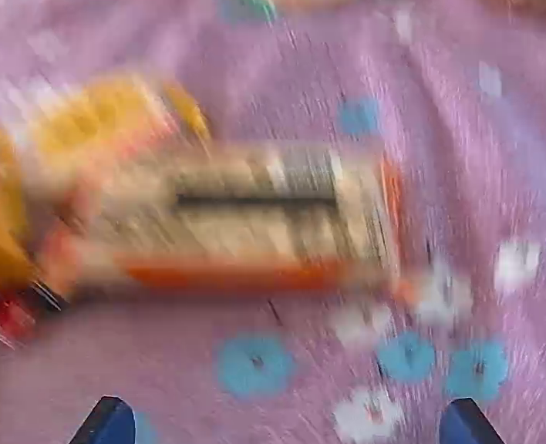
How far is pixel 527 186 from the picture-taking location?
0.182 m

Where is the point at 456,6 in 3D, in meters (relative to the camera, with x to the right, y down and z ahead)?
(0.129, -0.158, 0.298)

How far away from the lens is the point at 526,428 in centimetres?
12.0

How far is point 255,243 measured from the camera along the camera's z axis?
0.154 meters

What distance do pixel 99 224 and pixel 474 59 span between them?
221 millimetres

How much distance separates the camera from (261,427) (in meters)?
0.134

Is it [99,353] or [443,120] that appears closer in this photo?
[99,353]

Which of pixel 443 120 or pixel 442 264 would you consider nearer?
pixel 442 264

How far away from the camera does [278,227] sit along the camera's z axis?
0.158m

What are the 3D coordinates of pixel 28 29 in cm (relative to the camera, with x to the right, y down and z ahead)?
(-19.2, -15.7, 31.9)

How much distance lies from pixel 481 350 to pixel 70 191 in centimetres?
16.7

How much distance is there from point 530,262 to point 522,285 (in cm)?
1.1

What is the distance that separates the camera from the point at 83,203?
17.6 cm

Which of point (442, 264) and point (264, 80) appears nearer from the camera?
point (442, 264)

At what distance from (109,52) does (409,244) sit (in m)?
0.231

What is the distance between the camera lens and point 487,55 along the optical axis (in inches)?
9.96

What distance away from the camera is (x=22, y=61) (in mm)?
298

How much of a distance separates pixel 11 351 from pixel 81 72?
189 millimetres

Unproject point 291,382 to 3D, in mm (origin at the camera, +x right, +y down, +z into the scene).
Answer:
(6, 50, 143)

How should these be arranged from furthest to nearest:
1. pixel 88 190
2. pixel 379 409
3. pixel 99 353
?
pixel 88 190
pixel 99 353
pixel 379 409

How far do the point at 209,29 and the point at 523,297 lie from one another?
0.805ft

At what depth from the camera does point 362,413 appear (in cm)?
13.3

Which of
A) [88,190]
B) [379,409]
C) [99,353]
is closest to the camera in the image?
[379,409]
